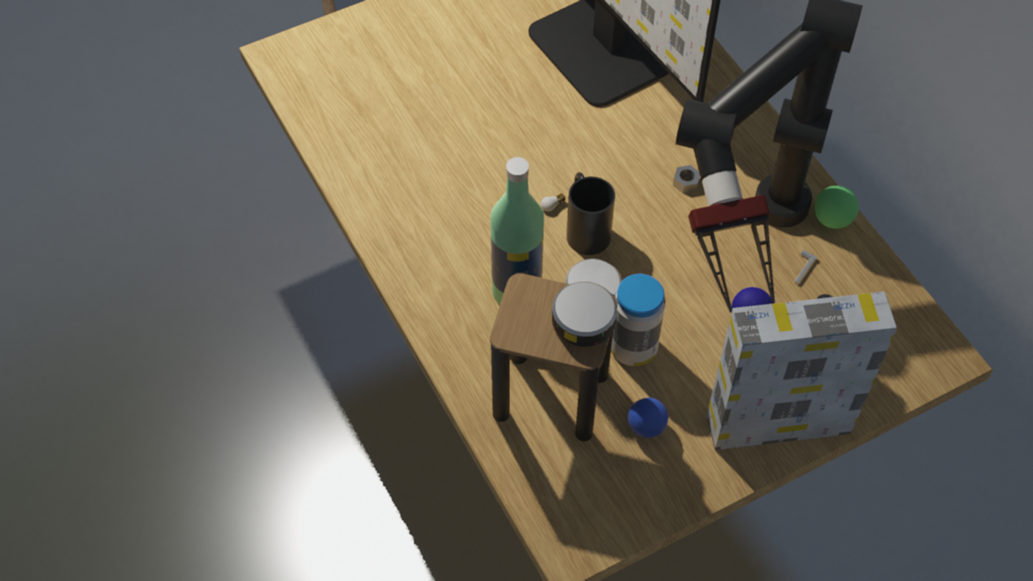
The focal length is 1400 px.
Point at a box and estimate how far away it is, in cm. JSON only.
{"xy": [797, 369], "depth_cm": 180.7}
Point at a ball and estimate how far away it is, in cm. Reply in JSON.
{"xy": [648, 417], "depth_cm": 194.4}
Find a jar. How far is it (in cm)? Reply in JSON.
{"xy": [638, 319], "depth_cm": 194.3}
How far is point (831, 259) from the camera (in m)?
2.157
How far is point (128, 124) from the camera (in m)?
3.125
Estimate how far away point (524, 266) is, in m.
2.008
